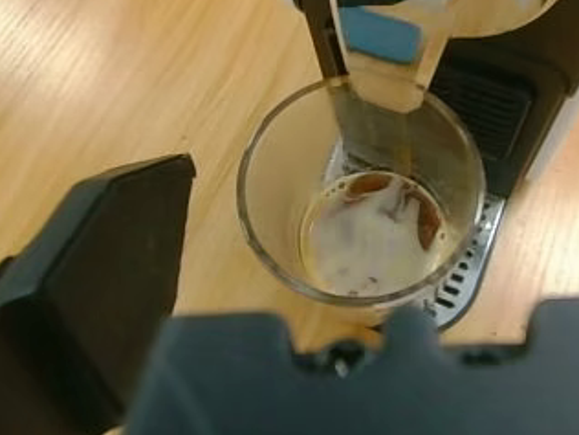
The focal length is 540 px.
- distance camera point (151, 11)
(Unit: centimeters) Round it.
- 33 cm or so.
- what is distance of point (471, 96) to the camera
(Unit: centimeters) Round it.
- About 17 cm from the camera.
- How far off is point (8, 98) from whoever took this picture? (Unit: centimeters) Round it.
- 33 cm, roughly.
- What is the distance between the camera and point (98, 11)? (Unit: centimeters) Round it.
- About 34 cm from the camera.
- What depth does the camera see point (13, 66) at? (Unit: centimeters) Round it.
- Maybe 33 cm.
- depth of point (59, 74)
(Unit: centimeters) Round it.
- 33 cm or so.
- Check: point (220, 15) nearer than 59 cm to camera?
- Yes.
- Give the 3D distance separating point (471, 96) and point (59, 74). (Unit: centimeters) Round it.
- Close to 24 cm.
